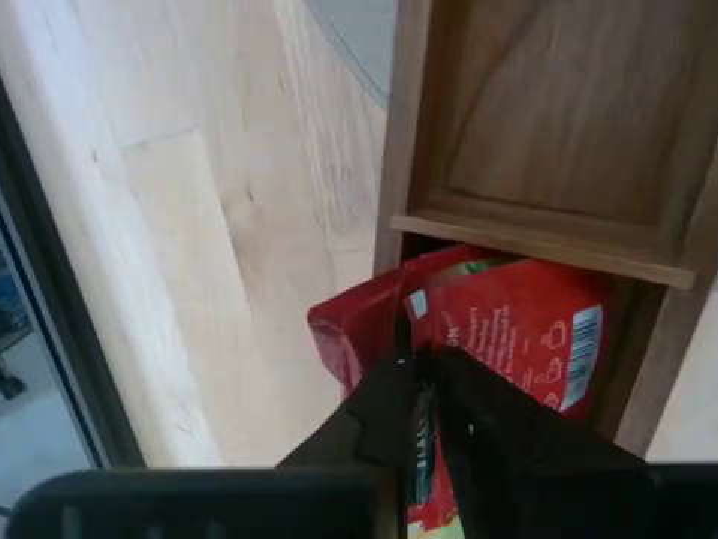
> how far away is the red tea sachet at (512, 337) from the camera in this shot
About 11.5 cm
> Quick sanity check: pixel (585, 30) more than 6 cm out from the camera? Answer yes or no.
Yes
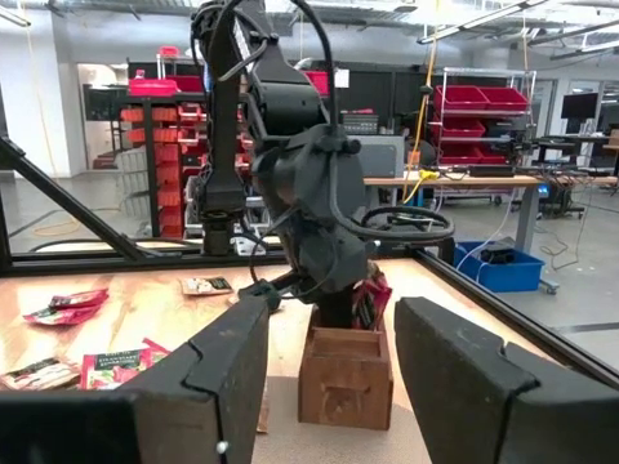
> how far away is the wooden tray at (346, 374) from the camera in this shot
About 35.9 cm
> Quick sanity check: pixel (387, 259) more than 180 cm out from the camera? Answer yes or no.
No
